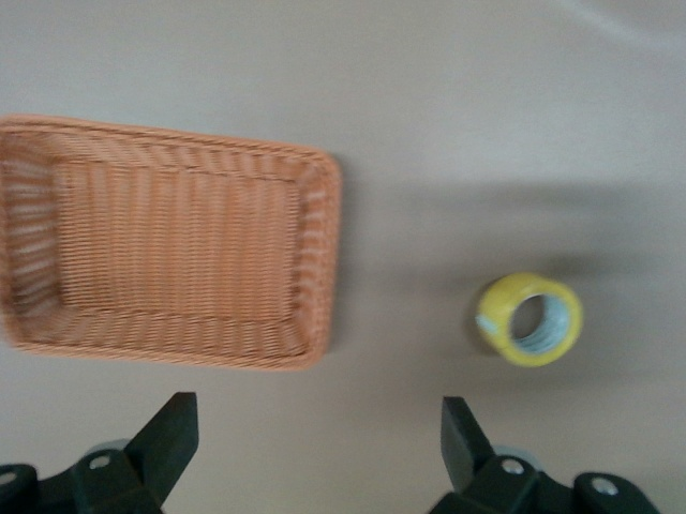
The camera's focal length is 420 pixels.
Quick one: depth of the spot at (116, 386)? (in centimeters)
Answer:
Approximately 51.6 cm.
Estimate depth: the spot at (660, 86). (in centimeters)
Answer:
Roughly 50.5 cm from the viewpoint.
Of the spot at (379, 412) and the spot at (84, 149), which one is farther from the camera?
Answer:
Farther: the spot at (379, 412)
